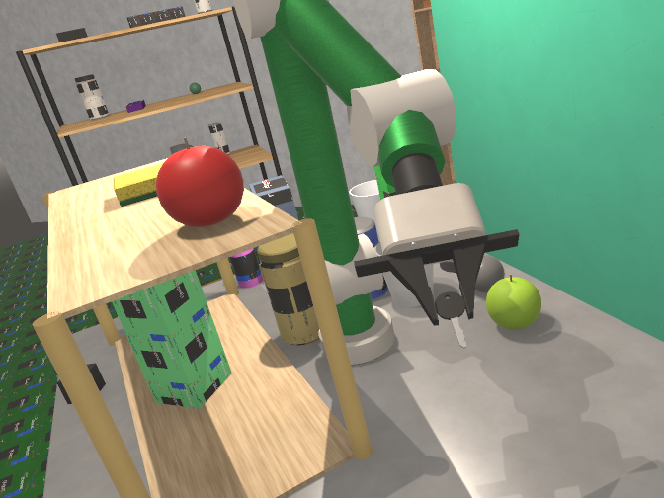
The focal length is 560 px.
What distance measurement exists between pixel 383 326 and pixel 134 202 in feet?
1.135

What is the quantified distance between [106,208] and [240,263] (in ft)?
1.133

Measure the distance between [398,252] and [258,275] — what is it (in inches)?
23.84

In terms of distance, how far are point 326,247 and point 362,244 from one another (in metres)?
0.051

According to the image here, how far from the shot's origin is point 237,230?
1.659 feet

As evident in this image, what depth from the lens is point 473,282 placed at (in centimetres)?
42.5

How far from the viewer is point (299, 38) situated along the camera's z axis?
21.88 inches

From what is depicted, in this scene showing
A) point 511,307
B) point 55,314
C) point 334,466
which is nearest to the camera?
point 55,314

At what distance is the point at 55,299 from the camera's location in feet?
1.474

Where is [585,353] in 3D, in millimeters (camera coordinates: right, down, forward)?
(299, 123, 646)

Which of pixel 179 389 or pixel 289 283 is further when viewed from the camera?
pixel 289 283

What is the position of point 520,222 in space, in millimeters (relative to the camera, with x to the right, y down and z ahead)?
(359, -50, 1052)

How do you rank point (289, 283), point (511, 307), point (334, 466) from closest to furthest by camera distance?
point (334, 466) < point (511, 307) < point (289, 283)

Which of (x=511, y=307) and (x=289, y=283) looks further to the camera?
(x=289, y=283)

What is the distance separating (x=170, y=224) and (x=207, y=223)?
6.9 cm

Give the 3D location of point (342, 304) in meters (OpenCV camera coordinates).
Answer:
(0.014, 0.071, 0.716)

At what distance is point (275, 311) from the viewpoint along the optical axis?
2.608 ft

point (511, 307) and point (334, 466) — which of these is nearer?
point (334, 466)

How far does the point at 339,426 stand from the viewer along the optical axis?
62.4cm

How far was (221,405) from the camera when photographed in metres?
0.710

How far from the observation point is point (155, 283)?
0.445 metres

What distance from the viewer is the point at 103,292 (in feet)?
1.446

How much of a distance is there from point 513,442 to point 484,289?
284 mm
